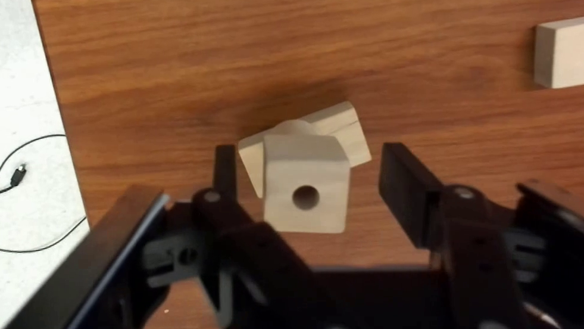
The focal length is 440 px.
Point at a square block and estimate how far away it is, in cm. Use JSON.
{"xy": [305, 158], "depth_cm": 15.4}
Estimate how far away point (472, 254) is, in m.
0.09
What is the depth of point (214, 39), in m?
0.21
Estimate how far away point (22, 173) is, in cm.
106.2
